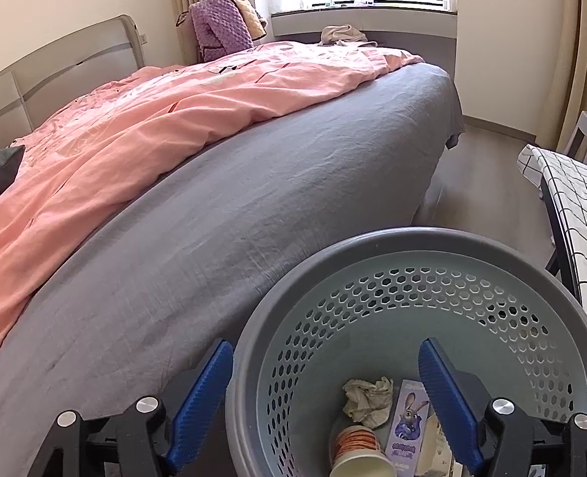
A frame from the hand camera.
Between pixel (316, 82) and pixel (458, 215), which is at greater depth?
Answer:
pixel (458, 215)
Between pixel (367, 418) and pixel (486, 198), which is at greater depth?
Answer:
pixel (486, 198)
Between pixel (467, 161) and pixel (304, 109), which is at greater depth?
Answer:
pixel (467, 161)
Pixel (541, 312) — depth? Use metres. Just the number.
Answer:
0.180
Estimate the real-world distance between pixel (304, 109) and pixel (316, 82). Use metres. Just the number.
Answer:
0.095
